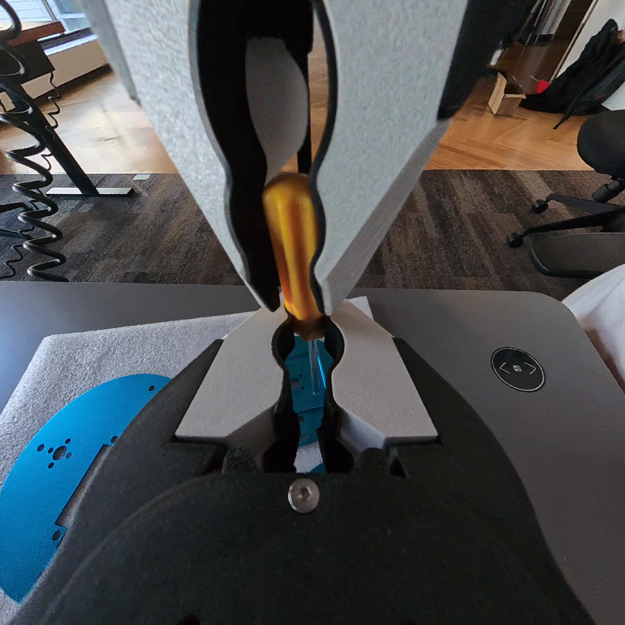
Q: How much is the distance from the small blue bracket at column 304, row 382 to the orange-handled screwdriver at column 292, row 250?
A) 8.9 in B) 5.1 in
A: B
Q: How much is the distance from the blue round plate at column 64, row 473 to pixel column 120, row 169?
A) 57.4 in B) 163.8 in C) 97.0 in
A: C
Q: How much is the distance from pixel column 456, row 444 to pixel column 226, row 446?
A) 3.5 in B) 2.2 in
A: B
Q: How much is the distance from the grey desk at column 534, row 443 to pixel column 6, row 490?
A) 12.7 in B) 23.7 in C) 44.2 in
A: A
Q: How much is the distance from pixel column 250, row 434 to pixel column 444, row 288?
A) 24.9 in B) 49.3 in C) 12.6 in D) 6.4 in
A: B
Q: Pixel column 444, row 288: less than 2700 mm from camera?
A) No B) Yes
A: B
